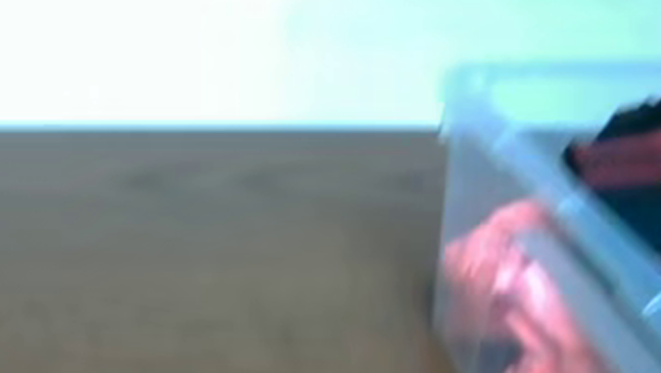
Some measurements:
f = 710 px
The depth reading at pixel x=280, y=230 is 46.3 cm.
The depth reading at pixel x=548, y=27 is 62.0 cm.
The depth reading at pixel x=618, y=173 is 27.8 cm.
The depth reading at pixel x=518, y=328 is 31.8 cm.
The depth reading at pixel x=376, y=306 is 39.9 cm.
